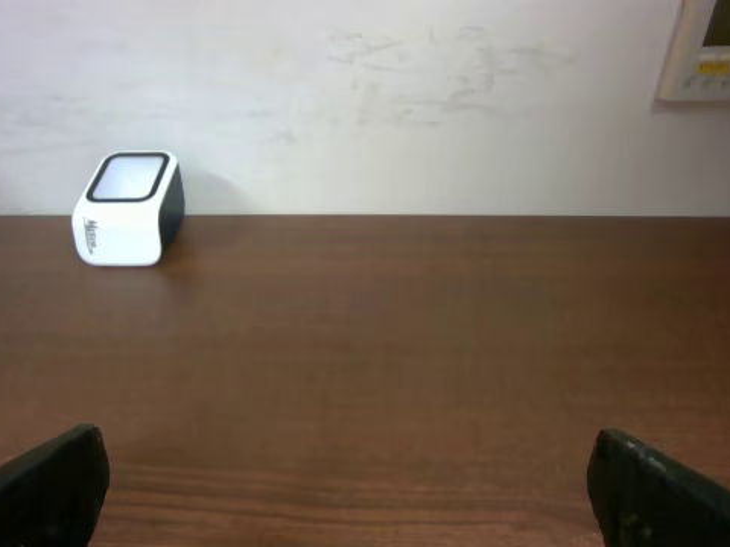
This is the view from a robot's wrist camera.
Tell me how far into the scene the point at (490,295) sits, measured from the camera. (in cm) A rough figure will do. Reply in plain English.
The point at (490,295) sits 46 cm from the camera.

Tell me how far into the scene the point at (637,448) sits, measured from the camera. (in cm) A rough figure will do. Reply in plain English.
The point at (637,448) sits 8 cm from the camera.

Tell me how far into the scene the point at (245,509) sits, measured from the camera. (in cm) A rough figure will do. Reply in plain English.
The point at (245,509) sits 27 cm from the camera.

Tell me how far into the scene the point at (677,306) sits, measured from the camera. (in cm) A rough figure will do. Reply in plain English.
The point at (677,306) sits 45 cm from the camera.

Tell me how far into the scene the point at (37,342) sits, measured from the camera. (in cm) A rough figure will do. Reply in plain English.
The point at (37,342) sits 40 cm from the camera.

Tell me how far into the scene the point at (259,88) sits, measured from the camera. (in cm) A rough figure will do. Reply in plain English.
The point at (259,88) sits 56 cm from the camera.

